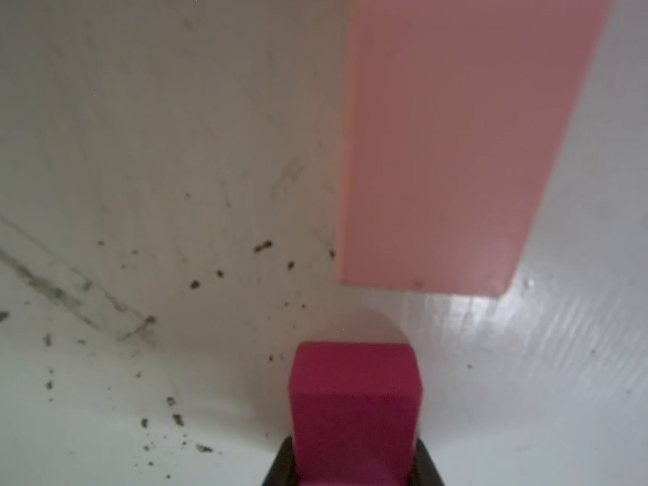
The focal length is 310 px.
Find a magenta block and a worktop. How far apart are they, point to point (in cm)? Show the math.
Magenta block: pixel (356, 386), depth ≈ 6.7 cm
Worktop: pixel (53, 484), depth ≈ 10.9 cm
Offset in the image plane ≈ 11.5 cm
Depth offset = 10.9 − 6.7 = 4.2 cm
Straight-line distance = √(offset in the image plane² + depth offset²) = √(11.5² + 4.2²) = 12.2 cm
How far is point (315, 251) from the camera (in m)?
0.065
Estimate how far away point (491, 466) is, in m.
0.101
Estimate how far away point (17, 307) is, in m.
0.073
